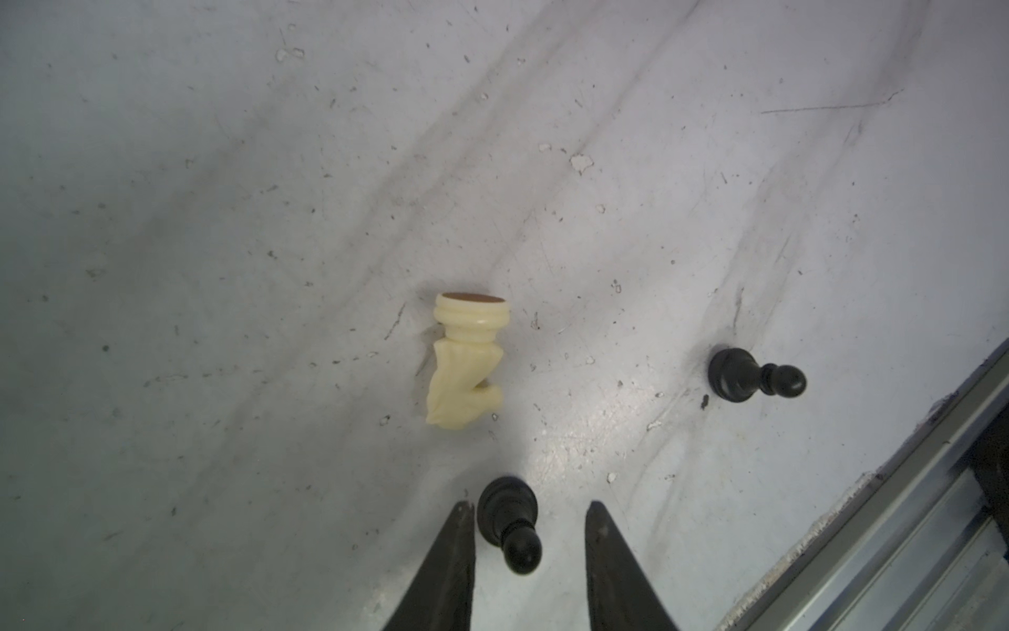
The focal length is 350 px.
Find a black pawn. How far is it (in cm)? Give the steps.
Position in the image: (506, 507)
Endpoints: (503, 477), (512, 570)
Apparent size = √((512 - 503)² + (570 - 477)²) = 93 px
True size ≈ 2.8 cm
Depth = focal length · true size / apparent size = 350 · 2.8 / 93 = 10.5 cm
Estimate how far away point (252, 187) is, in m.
0.11
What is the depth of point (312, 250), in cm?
11.2
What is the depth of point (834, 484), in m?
0.16
